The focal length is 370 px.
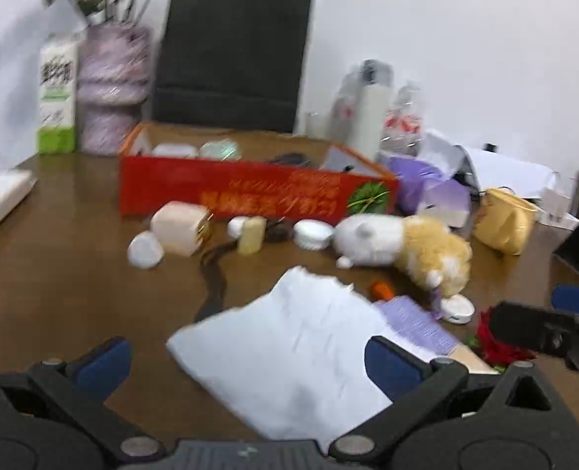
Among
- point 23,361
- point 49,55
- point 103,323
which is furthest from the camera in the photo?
point 49,55

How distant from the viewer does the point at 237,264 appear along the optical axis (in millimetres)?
321

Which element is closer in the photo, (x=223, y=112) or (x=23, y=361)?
(x=23, y=361)

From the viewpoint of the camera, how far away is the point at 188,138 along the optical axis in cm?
55.5

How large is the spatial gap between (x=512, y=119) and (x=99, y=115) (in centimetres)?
100.0

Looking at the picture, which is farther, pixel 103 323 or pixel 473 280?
pixel 473 280

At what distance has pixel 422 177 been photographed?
51.7cm

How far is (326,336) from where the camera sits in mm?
239

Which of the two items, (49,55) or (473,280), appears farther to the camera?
(49,55)

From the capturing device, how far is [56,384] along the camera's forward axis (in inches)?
2.88

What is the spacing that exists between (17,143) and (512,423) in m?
0.890

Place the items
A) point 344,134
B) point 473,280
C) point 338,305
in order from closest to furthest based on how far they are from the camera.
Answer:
point 338,305 → point 473,280 → point 344,134

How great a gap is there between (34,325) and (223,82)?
0.513m

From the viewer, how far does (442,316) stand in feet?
0.972

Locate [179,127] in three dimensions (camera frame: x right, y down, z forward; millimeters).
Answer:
(-172, -173, 549)

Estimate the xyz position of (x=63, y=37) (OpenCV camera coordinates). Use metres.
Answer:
(-0.400, -0.372, 0.508)

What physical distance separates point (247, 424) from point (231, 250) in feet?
0.637

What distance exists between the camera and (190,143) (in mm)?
559

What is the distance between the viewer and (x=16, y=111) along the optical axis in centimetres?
59.9

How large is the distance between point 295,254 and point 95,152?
451 millimetres

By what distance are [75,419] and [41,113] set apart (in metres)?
0.674

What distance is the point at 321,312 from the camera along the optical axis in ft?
0.841

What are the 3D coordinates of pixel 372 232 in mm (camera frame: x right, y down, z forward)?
(78, -3, 337)
